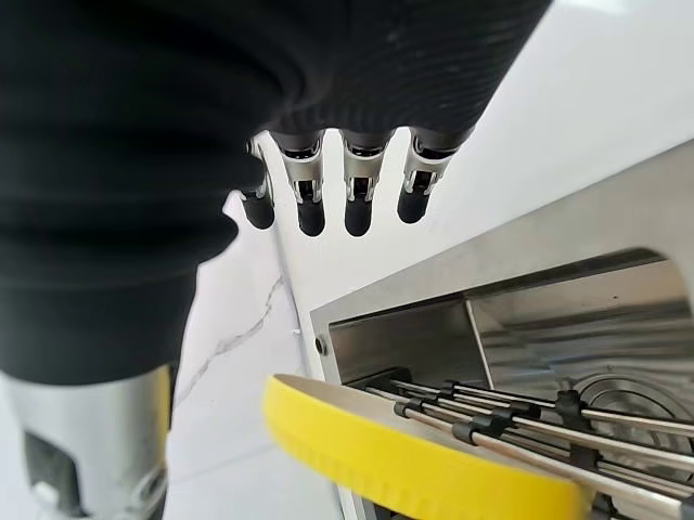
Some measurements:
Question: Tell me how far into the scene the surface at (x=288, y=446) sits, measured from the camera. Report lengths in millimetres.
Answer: 147mm

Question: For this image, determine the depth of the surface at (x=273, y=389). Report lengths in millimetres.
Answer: 161mm

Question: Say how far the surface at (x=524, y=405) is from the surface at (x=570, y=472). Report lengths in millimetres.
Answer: 34mm

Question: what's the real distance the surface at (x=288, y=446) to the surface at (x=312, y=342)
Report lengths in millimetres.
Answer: 368mm

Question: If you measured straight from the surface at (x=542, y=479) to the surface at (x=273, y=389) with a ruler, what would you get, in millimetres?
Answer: 108mm

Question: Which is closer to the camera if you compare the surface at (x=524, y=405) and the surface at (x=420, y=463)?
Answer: the surface at (x=420, y=463)

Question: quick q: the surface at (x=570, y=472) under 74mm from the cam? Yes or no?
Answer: no

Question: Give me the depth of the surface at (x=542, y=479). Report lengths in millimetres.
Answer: 109mm

